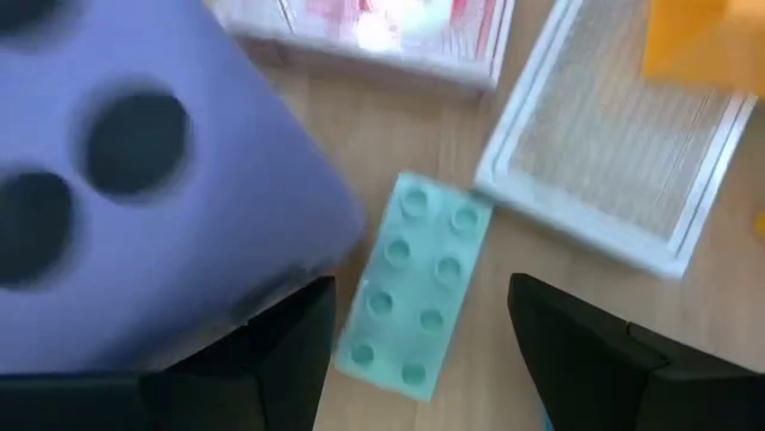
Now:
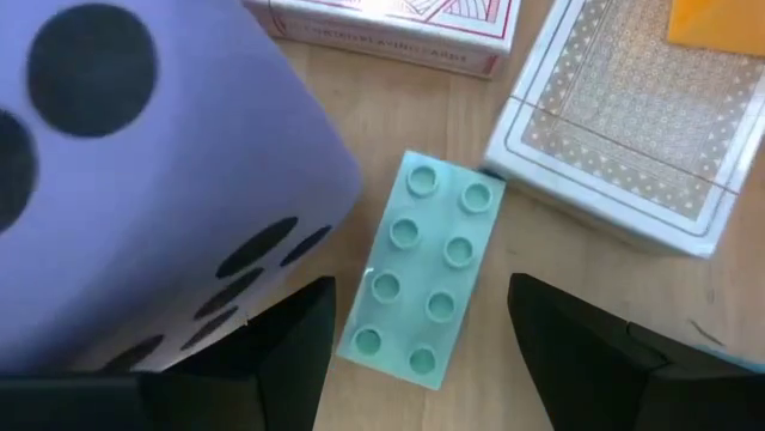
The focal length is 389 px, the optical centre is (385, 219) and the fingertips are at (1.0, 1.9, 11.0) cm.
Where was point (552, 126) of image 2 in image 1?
[537, 154]
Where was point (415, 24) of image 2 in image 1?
[409, 62]
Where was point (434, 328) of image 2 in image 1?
[425, 342]
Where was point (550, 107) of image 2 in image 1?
[534, 137]
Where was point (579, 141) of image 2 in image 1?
[561, 167]
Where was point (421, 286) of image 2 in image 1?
[413, 303]
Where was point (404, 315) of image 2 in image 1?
[397, 331]
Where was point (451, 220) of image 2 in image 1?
[441, 241]
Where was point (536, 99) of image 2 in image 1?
[520, 130]
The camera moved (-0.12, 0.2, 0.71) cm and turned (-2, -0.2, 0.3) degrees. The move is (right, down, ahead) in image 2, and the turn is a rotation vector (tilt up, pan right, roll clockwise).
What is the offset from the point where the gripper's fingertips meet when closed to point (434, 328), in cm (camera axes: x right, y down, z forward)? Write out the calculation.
Match in image 1: (425, 342)
Lens distortion: small
Without the rotation = (425, 342) rotated by (2, 0.2, -0.3) degrees = (427, 327)
Shift in x = 427 - 434 = -7 px, too small to triangulate
Estimated depth ~ 10.8 cm
Right of the camera = (x - centre x) * depth / focal length = (434 - 385) * 10.8 / 389 = 1.4 cm
Down from the camera = (y - centre y) * depth / focal length = (328 - 219) * 10.8 / 389 = 3.0 cm
Offset = (right, down, depth) - fingertips = (1.4, 3.0, 10.8) - (1.0, 1.9, 11.0) = (0.4, 1.1, -0.2) cm
Between the fingers? maybe
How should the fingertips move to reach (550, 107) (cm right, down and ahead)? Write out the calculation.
Match in image 1: (534, 137)
Lens distortion: small
Without the rotation = (534, 137) rotated by (2, 0.2, -0.3) degrees = (536, 122)
Shift in y = 122 - 107 = 15 px
Pixels from centre = 122 - 219 = -97 px
Depth = (focal length * move down - pixels from centre * move ahead) / shift = (389 * 0.2 - (-97) * 0.71) / 15 = (77.8 - (-68.87)) / 15 = 146.67 / 15 = 9.8 cm
Right of the camera = (x - centre x) * depth / focal length = (550 - 385) * 9.8 / 389 = 4.2 cm
Down from the camera = (y - centre y) * depth / focal length = (107 - 219) * 9.8 / 389 = -2.8 cm
Offset = (right, down, depth) - fingertips = (4.2, -2.8, 9.8) - (1.0, 1.9, 11.0) = (3.2, -4.7, -1.2) cm
Between the fingers? no
